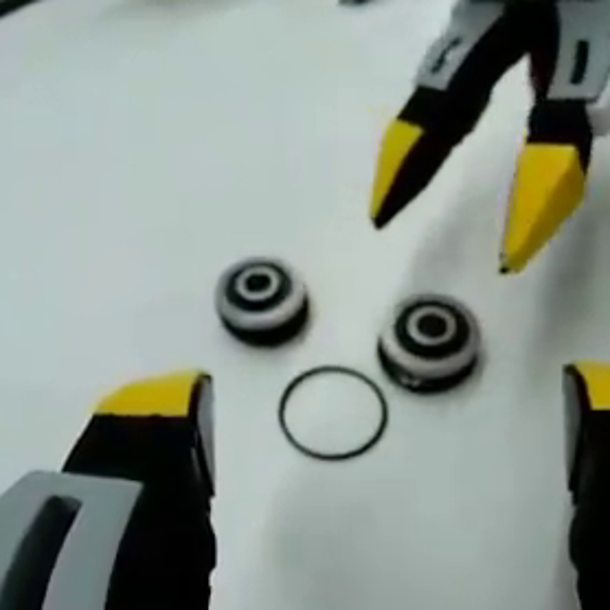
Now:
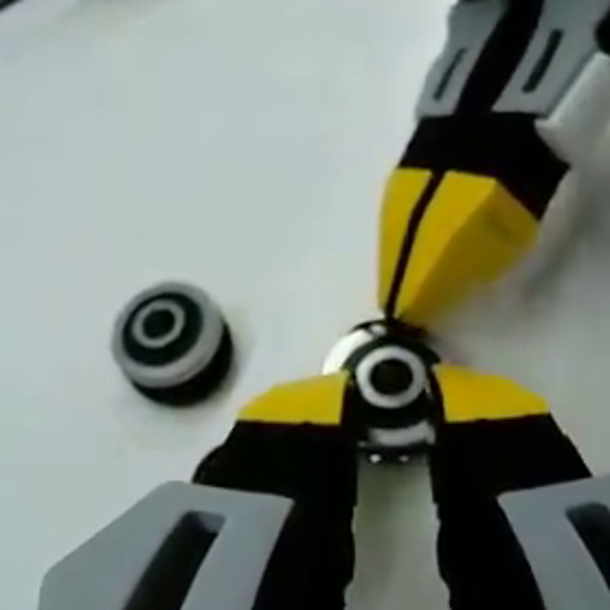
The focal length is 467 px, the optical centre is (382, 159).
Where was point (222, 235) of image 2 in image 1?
[289, 226]
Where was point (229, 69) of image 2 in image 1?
[276, 90]
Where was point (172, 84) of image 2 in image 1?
[225, 98]
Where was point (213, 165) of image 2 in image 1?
[275, 171]
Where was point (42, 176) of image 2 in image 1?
[111, 168]
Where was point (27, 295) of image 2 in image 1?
[112, 265]
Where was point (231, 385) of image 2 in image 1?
[306, 333]
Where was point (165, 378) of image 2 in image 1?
[262, 323]
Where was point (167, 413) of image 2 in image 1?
[254, 354]
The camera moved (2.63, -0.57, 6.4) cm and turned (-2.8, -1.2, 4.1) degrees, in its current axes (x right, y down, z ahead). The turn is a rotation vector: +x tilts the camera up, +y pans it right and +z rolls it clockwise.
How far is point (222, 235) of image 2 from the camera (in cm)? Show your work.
In image 1: (289, 226)
Lens distortion: too large to triangulate
Depth by eye ~ 19.8 cm
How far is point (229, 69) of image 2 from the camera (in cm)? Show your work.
In image 1: (276, 90)
Lens distortion: too large to triangulate
Depth by eye ~ 34.1 cm
